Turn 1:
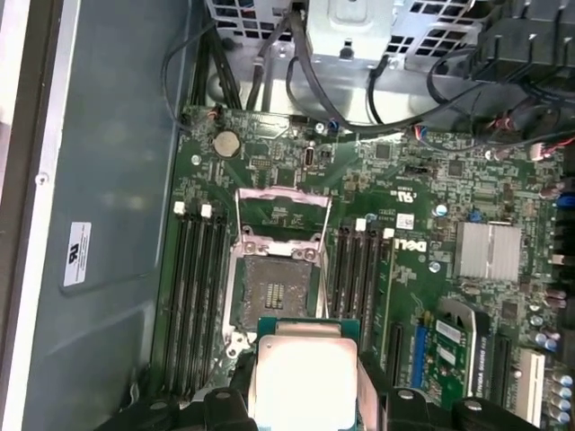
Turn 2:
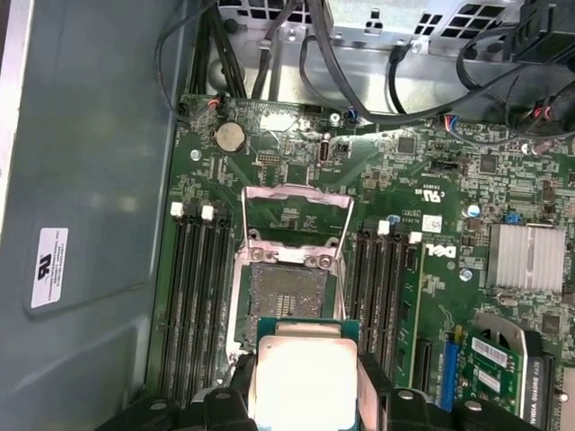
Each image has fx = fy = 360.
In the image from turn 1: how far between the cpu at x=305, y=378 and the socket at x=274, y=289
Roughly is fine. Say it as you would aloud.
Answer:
Thirteen centimetres.
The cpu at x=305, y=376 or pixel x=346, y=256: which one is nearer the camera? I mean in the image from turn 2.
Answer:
The cpu at x=305, y=376.
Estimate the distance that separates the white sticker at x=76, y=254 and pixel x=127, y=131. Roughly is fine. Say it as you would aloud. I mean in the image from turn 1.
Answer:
Eight centimetres.
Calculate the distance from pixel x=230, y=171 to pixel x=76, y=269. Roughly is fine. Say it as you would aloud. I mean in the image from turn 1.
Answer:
Fourteen centimetres.
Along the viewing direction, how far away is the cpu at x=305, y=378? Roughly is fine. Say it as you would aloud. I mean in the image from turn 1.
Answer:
Fifteen centimetres.
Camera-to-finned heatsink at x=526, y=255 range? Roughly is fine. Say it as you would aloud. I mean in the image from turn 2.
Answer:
Twenty-three centimetres.
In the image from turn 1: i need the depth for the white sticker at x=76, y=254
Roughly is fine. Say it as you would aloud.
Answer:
Seventeen centimetres.
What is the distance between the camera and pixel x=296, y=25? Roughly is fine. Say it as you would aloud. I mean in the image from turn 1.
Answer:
Twenty-one centimetres.
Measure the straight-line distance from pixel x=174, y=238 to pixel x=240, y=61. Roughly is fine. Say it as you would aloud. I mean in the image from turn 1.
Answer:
Sixteen centimetres.
